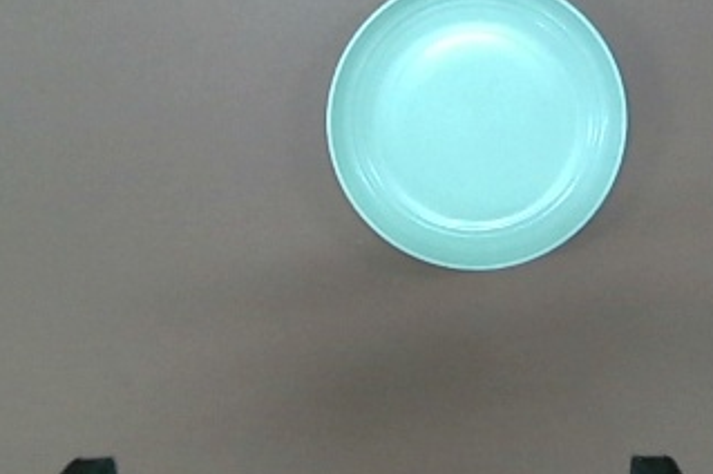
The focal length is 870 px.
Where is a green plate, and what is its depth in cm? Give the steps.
Location: (477, 115)
Edge pixels: (327, 121), (624, 121)
Apparent size = 624 - 327 = 297 px
True size: about 19.6 cm
Depth = focal length * true size / apparent size = 870 * 19.6 / 297 = 57.4 cm
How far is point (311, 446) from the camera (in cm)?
62.4
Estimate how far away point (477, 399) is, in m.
0.619
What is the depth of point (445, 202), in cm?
59.7
